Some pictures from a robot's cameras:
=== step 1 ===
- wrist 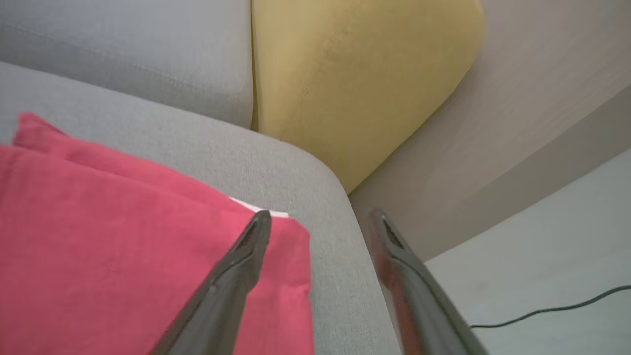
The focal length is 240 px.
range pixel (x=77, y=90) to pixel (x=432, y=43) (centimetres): 49.6
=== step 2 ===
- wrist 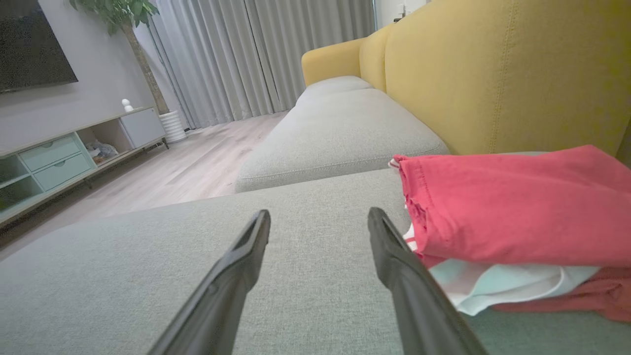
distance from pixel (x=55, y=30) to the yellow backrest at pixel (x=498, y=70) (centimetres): 332.3
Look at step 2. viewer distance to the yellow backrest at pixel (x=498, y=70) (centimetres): 44.5
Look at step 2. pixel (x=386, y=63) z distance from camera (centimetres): 133.5
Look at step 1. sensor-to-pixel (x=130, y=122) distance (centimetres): 26.5
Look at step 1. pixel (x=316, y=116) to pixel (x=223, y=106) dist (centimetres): 17.5
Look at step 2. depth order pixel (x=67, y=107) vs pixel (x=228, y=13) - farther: pixel (x=228, y=13)
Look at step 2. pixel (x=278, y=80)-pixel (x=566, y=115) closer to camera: pixel (x=566, y=115)
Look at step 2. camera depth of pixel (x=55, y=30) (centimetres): 198.9
